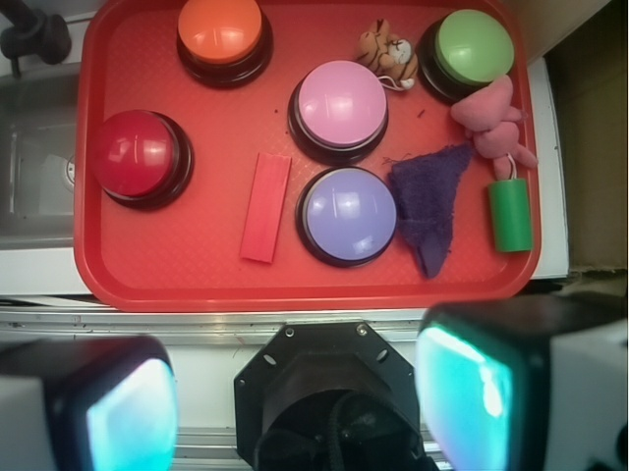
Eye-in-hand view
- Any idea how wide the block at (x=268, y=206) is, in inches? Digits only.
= 1.1
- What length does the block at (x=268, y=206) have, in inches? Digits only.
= 3.5
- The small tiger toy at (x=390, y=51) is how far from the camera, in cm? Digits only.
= 26.3
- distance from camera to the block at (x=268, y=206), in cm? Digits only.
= 27.2
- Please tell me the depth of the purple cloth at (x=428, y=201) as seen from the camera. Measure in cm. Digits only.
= 26.9
